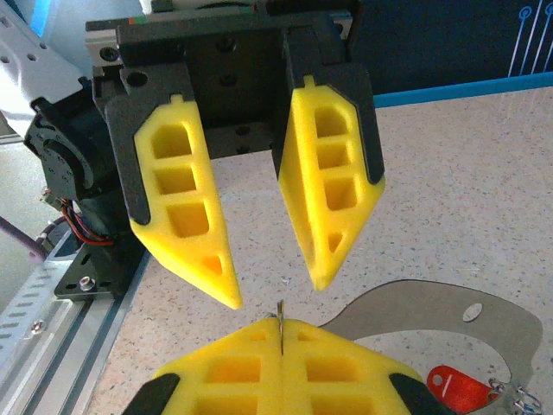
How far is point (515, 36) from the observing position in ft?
1.774

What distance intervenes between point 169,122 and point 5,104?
10.30 inches

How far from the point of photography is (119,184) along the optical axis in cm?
33.0

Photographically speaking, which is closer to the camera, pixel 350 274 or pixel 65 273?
pixel 350 274

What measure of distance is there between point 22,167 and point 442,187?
2.144 ft

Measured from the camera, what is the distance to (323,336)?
7.8cm

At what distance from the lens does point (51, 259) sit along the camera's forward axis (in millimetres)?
368

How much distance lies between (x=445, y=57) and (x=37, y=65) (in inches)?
22.70

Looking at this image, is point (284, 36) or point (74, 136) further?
point (74, 136)

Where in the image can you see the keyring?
(467, 393)

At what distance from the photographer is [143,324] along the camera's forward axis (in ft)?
0.934

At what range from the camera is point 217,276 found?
0.097 metres

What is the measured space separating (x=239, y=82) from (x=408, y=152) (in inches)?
13.91

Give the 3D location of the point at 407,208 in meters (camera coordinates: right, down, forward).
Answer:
(0.133, -0.002, 0.347)

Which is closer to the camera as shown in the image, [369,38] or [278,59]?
[278,59]

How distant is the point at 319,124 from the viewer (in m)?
0.112

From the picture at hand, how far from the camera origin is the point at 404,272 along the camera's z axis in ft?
0.940

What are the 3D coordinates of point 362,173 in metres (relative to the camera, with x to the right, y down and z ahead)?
(0.027, -0.012, 0.107)
